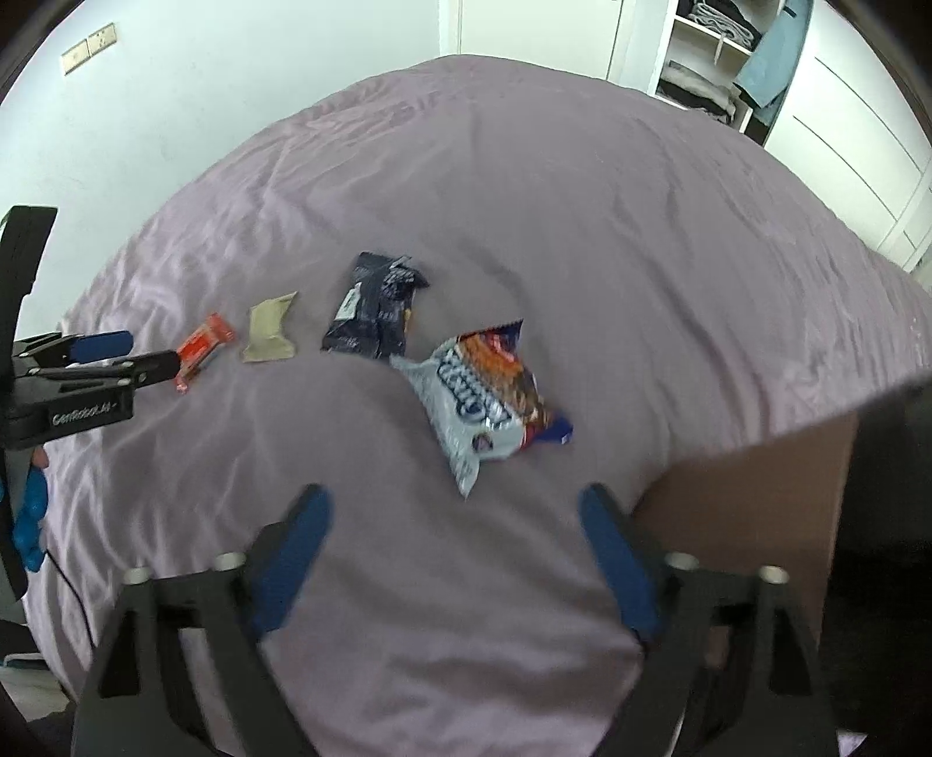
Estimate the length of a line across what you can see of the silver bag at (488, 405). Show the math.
Real size ≈ 7.1 cm
Opposite edges: (452, 337), (515, 454)
Size in the image = √((515 - 452)² + (454 - 337)²) = 133 px
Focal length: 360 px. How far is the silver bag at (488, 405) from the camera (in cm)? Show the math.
Distance from the camera = focal length · real size / size in the image = 360 · 7.1 / 133 = 19.2 cm
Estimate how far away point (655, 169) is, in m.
0.343
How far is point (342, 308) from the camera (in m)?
0.229
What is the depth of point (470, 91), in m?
0.458
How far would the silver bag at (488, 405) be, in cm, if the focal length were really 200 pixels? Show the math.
Distance from the camera = focal length · real size / size in the image = 200 · 7.1 / 133 = 10.7 cm
